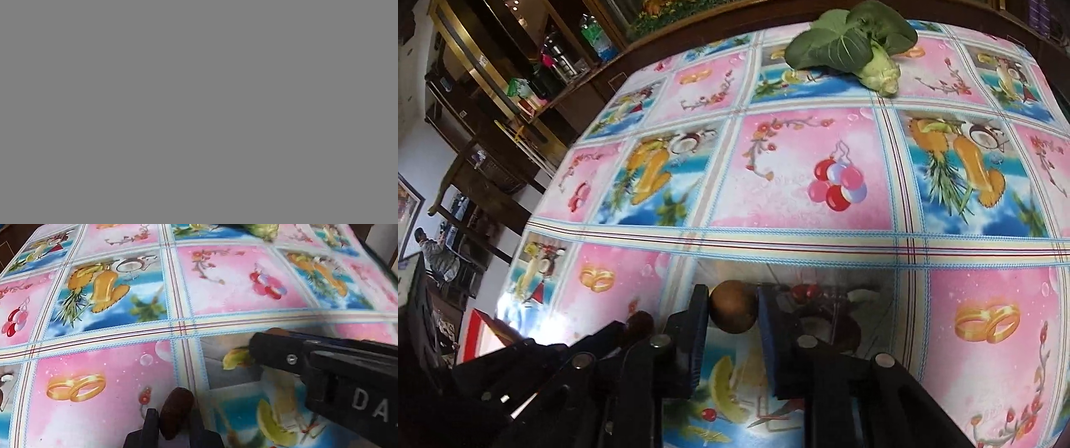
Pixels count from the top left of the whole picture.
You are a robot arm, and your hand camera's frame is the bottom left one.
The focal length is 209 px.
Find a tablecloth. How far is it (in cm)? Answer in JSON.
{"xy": [95, 419], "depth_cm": 13.4}
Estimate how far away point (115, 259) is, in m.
0.234
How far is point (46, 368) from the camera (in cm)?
15.7
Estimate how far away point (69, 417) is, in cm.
13.5
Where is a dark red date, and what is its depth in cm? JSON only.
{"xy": [176, 417], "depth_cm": 11.6}
